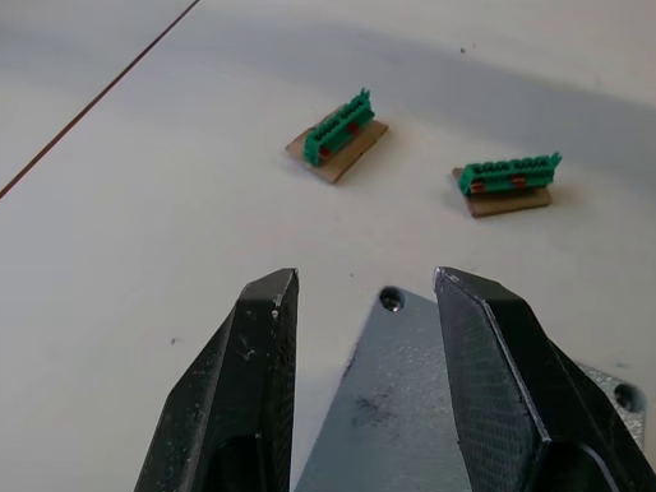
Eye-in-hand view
I want to know how far the spot at (335, 153) is from the camera. [metres] Roughly is fine. Return JSON.
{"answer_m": 0.24}
How far does the camera sit from the spot at (544, 228)? [metres] Roughly is fine. Return JSON.
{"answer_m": 0.24}
How far apart are the spot at (544, 228) and the spot at (14, 222) in real space, point to point? [metres] Roughly is fine. Return JSON.
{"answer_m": 0.23}
How far off is the spot at (383, 156) from the spot at (461, 279)? [metres] Roughly is fine. Return JSON.
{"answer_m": 0.17}
Quick one: depth of the spot at (537, 360)? [metres] Roughly is fine. Return JSON.
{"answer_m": 0.07}
The spot at (383, 156) nearer to the lens than the spot at (539, 82)? Return JSON.
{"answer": true}
